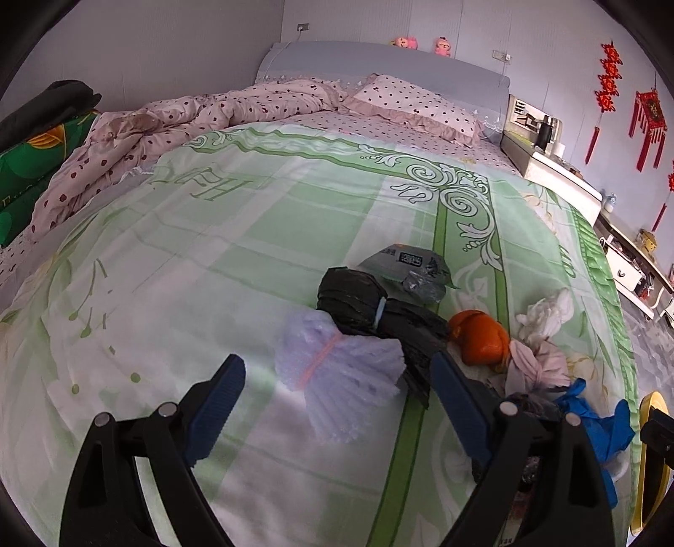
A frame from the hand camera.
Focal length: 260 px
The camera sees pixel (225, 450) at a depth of 0.129 m.
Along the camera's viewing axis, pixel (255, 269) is 0.251 m out.
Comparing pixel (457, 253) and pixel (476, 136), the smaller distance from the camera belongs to pixel (457, 253).
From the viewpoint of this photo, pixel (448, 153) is 0.919 m away.
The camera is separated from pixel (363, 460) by 0.137 m.
